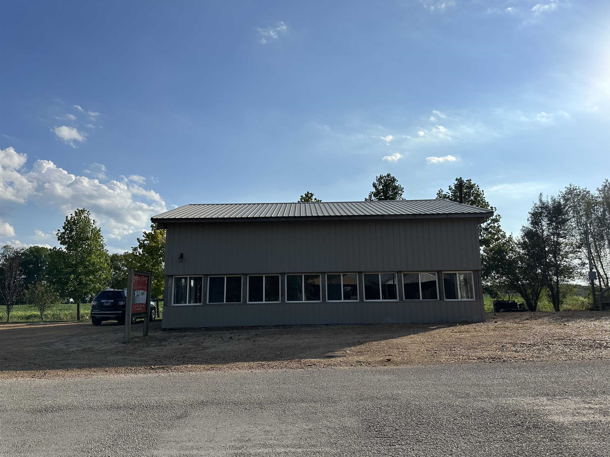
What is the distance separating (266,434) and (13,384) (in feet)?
19.7

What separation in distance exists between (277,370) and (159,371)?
8.63 feet

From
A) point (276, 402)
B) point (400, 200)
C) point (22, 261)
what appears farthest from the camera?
point (22, 261)

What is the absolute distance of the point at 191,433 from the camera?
4703 mm

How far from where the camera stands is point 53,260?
28031 mm

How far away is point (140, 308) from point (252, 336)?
4.11 metres

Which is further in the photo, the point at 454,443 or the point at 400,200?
the point at 400,200

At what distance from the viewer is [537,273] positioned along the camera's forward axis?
30438 millimetres

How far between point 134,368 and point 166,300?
8.79 meters

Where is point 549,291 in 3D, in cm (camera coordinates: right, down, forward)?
(1894, 488, 3141)

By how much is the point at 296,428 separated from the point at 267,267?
13.3m

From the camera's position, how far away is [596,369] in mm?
7566

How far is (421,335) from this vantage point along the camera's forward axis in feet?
44.8

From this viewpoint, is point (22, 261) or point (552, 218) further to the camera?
point (22, 261)

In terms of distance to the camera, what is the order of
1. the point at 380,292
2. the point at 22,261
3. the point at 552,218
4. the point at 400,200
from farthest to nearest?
the point at 22,261
the point at 552,218
the point at 400,200
the point at 380,292

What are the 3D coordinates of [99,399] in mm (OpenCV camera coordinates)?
(-3191, 2659, 6293)

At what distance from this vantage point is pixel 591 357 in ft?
29.0

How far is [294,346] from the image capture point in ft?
39.1

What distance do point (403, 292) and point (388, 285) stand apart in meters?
0.73

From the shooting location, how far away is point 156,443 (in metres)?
4.41

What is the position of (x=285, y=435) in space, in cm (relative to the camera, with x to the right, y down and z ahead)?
(-22, 233, 457)

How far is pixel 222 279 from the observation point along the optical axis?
18.1m

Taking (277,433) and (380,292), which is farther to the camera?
(380,292)
